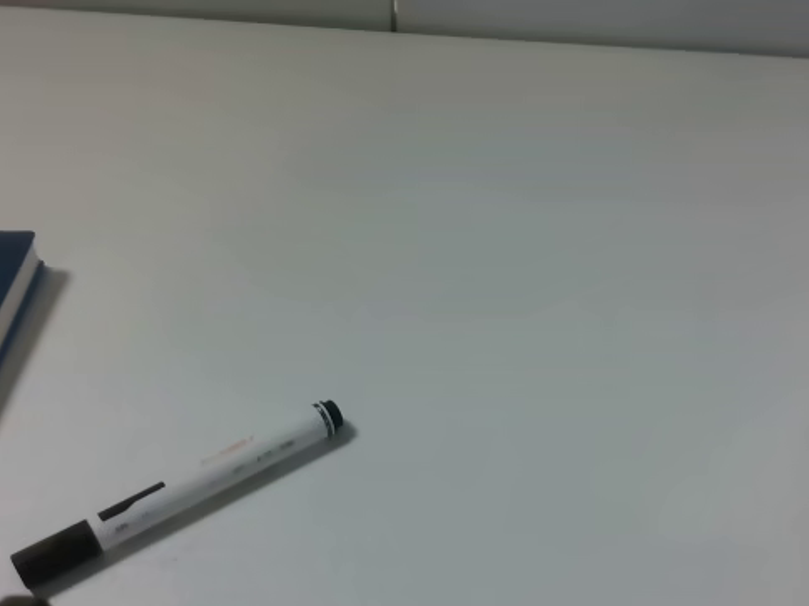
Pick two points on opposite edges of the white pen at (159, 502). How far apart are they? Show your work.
Real size ≈ 14.1 cm
Edges: (20, 573), (338, 413)
Size in pixels = sqrt((338 - 20)^2 + (573 - 413)^2) = 356 px
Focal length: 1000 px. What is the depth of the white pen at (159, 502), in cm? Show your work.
Distance from the camera = focal length * real size / size in pixels = 1000 * 14.1 / 356 = 39.6 cm
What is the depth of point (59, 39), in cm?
65.8
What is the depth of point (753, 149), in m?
0.581
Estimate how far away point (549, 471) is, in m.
0.430
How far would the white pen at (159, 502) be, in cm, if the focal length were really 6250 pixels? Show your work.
Distance from the camera = focal length * real size / size in pixels = 6250 * 14.1 / 356 = 247.5 cm
